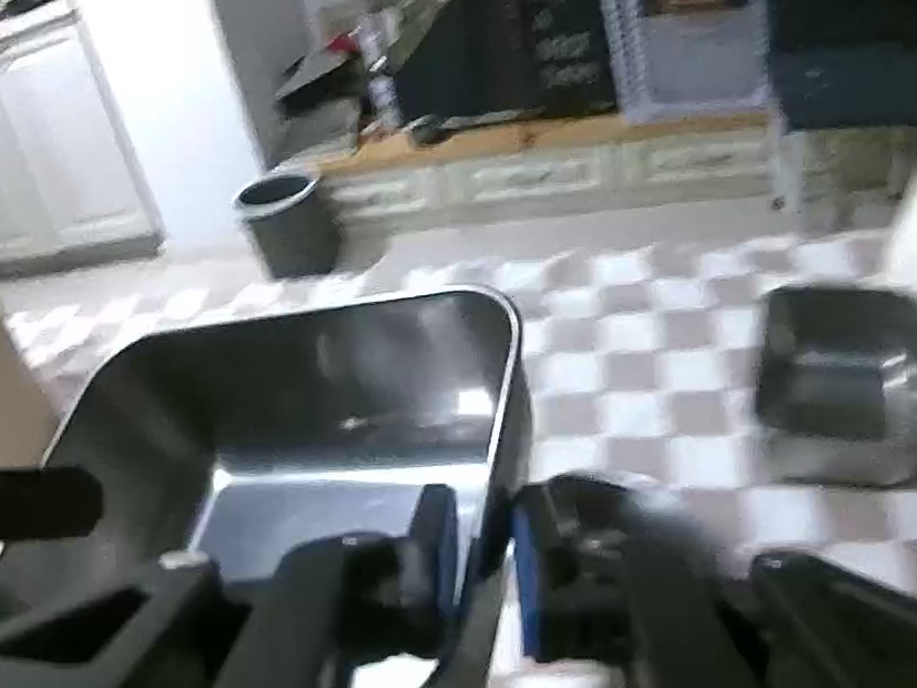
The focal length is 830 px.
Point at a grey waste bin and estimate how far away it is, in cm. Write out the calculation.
Position in the image: (289, 224)
Opposite edges: (252, 248), (336, 204)
Apparent size = √((336 − 252)² + (248 − 204)²) = 95 px
Actual size ≈ 25.7 cm
Depth = focal length × actual size / apparent size = 830 × 25.7 / 95 = 224.5 cm
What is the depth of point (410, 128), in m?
2.24
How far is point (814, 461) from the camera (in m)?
0.40
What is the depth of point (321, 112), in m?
2.41
